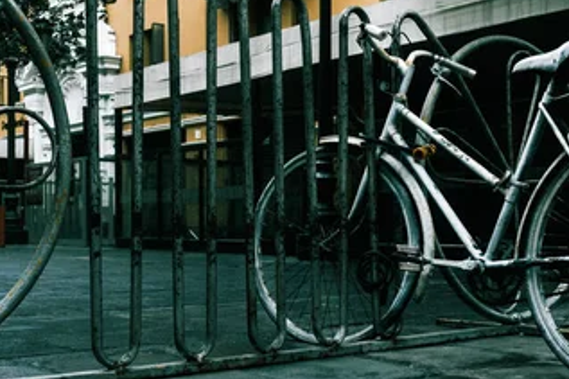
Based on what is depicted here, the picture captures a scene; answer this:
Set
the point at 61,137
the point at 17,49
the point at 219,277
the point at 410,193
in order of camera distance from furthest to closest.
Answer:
the point at 17,49 > the point at 219,277 > the point at 410,193 > the point at 61,137

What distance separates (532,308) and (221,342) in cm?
183

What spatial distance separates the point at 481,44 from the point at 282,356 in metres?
1.87

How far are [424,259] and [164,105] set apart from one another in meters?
14.8

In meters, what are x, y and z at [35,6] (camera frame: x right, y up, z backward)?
(-6.27, 4.59, -24.82)

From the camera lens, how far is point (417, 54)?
4.49 meters

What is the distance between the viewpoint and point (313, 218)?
433 centimetres

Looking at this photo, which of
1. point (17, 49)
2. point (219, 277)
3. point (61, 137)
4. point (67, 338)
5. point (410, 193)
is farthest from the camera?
point (17, 49)

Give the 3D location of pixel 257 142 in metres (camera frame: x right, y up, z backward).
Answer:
(-0.48, 0.83, -17.58)

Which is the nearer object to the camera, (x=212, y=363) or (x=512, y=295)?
(x=212, y=363)

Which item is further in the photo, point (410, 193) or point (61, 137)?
point (410, 193)

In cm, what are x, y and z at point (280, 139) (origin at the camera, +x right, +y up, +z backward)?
(-2, 21, -415)

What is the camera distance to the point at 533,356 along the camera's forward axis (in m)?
4.25

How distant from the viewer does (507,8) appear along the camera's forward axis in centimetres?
1091

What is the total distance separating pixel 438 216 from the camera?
4324 mm

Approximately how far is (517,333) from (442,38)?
7.48 m

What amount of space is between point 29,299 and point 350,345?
3.99 m

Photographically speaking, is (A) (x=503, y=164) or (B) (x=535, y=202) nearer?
(B) (x=535, y=202)

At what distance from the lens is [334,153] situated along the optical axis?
4.57 meters

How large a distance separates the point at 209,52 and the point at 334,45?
11.1 meters

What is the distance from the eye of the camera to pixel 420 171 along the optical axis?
4.25 m

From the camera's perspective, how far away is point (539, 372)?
12.5ft

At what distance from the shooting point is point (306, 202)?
451 centimetres
